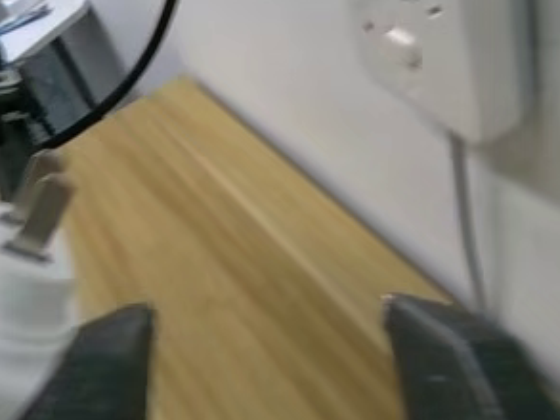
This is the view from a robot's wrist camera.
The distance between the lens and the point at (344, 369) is 18.5 inches.
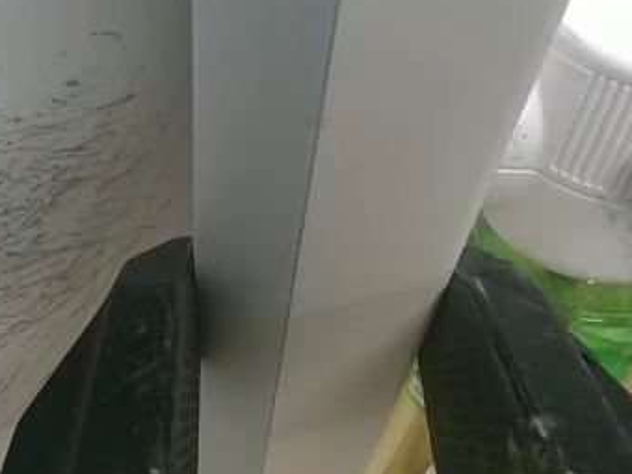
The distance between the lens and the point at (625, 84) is 4.1 inches.
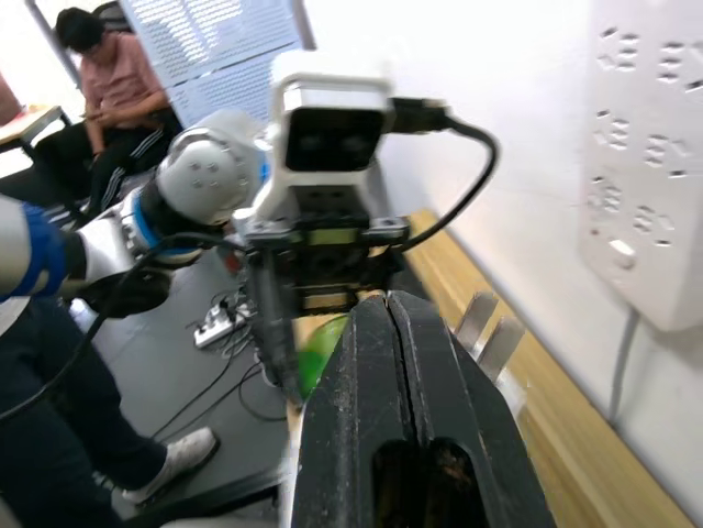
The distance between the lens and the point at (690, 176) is 7.7 inches.
